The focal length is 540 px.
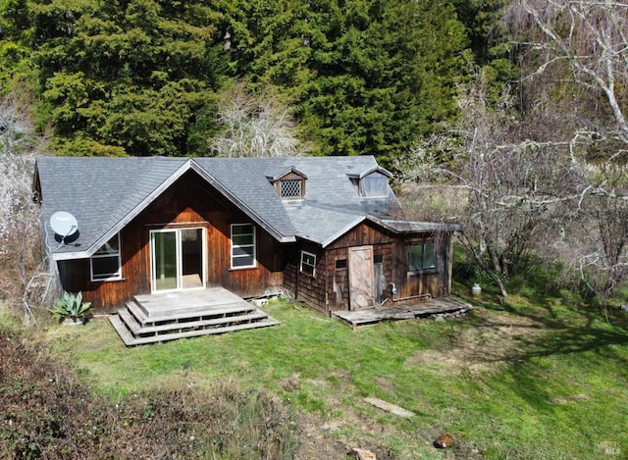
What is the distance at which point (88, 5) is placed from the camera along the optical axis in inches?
1011

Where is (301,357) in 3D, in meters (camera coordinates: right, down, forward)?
(-0.28, 2.86, 12.20)

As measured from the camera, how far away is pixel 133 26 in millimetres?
26875

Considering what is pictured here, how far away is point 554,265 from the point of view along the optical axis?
17.4 metres

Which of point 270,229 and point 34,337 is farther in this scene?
point 270,229

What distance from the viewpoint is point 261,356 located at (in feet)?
39.7

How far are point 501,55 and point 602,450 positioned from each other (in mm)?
35150

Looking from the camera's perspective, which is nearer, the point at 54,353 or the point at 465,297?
the point at 54,353

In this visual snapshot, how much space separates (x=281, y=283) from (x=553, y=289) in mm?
9846

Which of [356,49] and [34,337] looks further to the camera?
[356,49]

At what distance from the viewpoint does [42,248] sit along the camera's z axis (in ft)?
55.2

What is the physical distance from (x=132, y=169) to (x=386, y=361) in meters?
9.68

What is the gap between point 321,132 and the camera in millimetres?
32375

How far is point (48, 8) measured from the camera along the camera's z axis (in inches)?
1021

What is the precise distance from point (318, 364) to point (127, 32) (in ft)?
70.4

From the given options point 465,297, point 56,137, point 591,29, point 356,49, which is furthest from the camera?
point 356,49

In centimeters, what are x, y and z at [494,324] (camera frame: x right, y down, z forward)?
(514, 269, 1552)

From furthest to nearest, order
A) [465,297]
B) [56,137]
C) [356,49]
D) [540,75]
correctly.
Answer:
[356,49]
[56,137]
[465,297]
[540,75]

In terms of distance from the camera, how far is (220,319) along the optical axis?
13930mm

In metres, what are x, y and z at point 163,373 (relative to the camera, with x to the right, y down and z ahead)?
(-3.02, 2.88, 10.91)

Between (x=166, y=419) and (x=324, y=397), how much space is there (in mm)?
3498

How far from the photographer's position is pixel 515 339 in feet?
46.9

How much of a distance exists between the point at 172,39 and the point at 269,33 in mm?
5906
